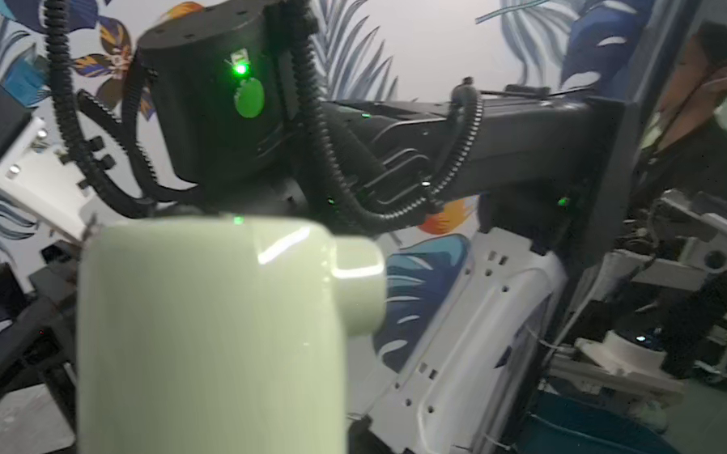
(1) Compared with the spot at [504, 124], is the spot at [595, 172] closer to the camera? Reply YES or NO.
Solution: NO
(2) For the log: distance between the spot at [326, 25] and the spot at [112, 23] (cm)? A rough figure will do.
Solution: 26
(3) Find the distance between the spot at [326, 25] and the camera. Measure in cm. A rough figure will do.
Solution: 67
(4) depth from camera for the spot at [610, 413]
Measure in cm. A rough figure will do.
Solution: 96
